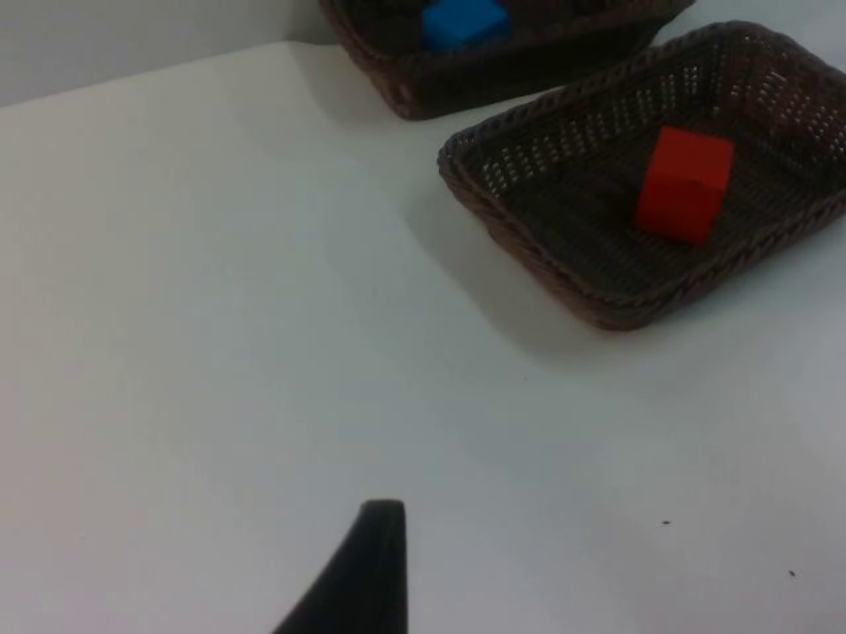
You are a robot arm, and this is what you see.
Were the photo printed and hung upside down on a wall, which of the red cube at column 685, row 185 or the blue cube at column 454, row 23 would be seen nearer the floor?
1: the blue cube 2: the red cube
1

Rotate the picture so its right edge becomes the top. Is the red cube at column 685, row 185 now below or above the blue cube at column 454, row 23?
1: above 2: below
1

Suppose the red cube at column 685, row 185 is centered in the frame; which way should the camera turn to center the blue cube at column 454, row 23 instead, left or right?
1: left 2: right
1

